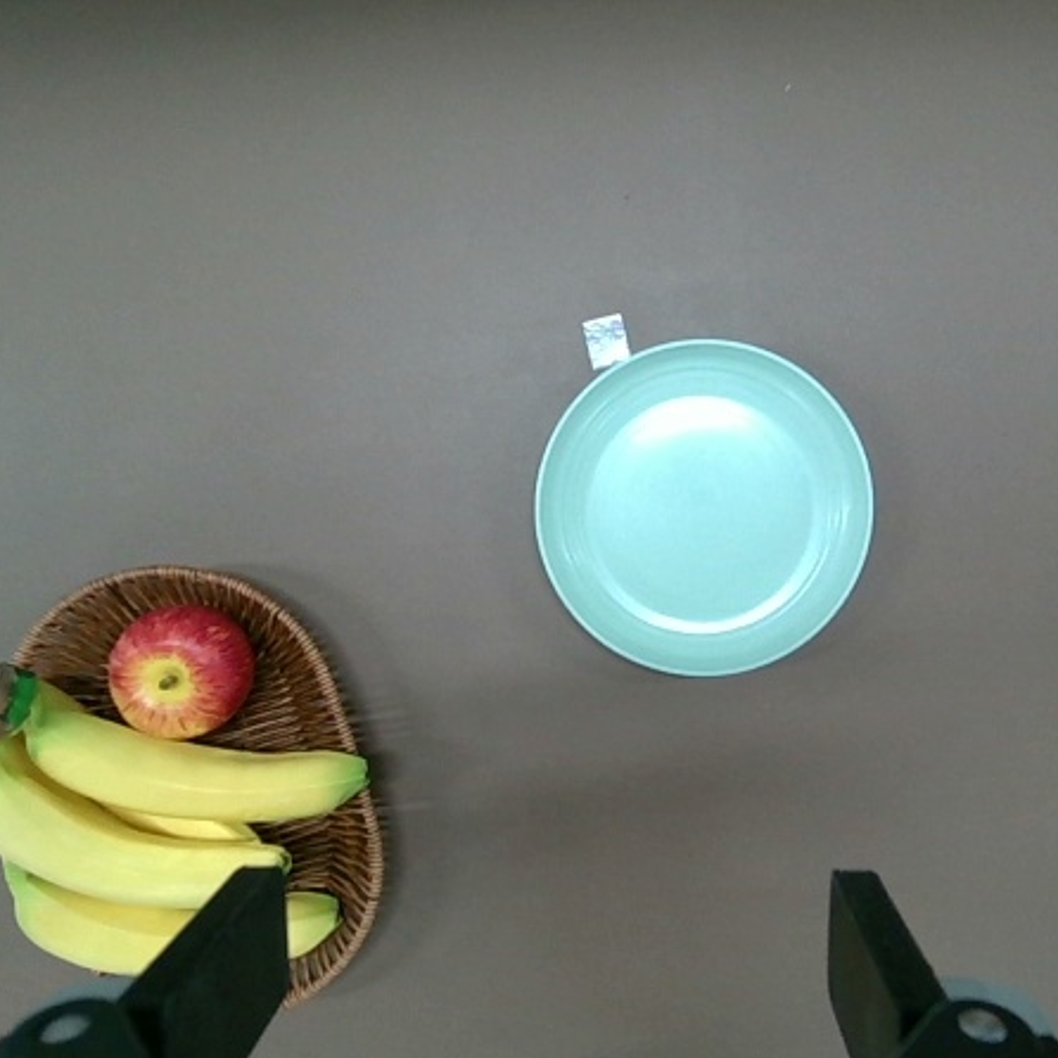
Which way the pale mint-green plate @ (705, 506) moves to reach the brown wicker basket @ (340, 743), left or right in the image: left.
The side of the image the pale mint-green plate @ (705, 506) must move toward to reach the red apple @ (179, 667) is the left.
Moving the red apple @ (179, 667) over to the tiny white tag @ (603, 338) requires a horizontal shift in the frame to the right.
